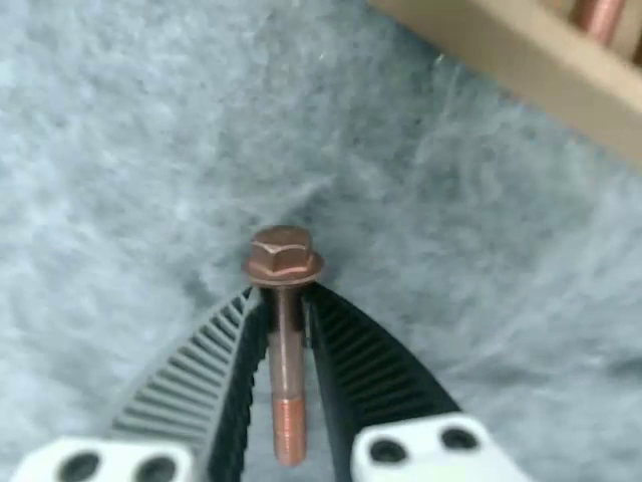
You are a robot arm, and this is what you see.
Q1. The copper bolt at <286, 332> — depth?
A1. Depth: 0.121 m.

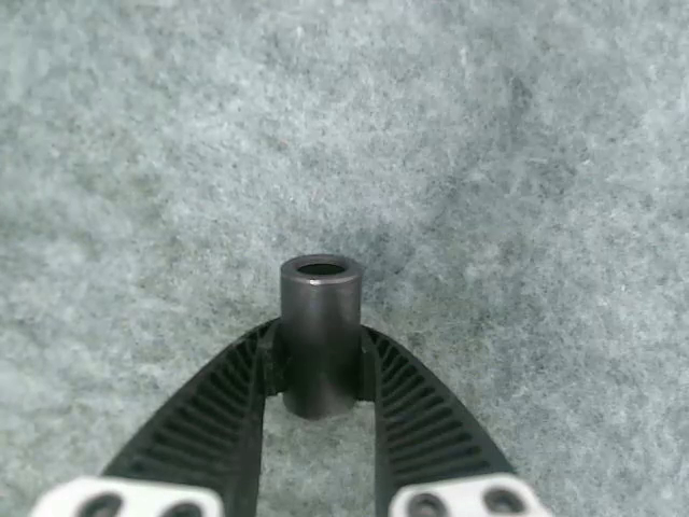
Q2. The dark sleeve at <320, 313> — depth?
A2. Depth: 0.109 m.

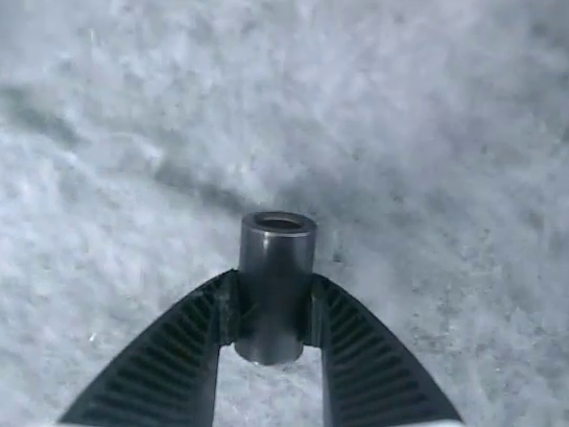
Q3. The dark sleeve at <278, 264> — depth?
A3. Depth: 0.111 m.

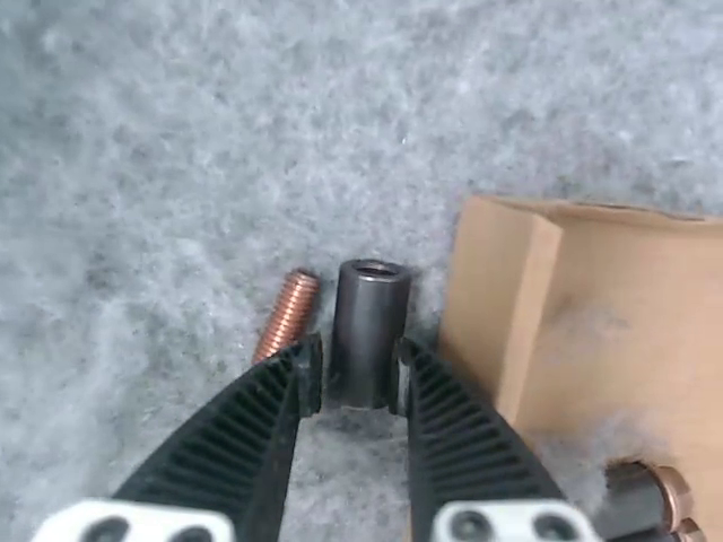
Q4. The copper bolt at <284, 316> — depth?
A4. Depth: 0.126 m.

